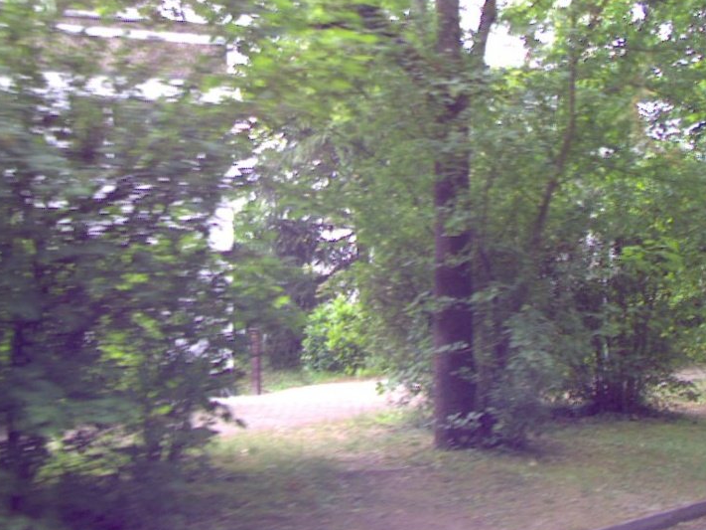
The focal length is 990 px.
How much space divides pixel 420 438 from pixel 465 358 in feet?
2.73

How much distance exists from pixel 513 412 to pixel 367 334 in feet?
9.27

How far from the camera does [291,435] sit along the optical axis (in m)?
9.38

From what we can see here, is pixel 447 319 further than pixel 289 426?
No

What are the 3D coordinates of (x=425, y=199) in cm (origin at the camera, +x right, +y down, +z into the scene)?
(62, -55, 886)

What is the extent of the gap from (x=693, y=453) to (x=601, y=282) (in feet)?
8.97

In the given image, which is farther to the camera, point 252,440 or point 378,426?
point 378,426

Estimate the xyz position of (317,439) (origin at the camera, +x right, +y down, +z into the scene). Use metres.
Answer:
(-0.34, 1.54, 9.08)

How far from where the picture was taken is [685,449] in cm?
862

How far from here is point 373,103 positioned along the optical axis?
27.6ft

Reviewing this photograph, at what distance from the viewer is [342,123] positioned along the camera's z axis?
30.4ft

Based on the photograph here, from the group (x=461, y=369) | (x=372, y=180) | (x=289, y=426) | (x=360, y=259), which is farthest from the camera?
(x=360, y=259)

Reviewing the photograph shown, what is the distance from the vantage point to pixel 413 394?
9.84 metres

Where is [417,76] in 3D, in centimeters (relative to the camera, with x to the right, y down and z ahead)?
(48, -141, 780)

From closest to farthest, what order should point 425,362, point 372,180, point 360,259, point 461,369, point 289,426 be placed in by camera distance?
point 461,369, point 425,362, point 372,180, point 289,426, point 360,259

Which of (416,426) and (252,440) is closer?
(252,440)

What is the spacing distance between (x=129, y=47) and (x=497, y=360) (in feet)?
14.8

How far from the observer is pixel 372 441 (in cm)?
871

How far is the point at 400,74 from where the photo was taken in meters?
7.34

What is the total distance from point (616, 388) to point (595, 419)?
99 centimetres

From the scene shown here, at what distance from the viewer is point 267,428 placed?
10.1m

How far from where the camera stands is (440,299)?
7.99m

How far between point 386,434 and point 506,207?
2273mm
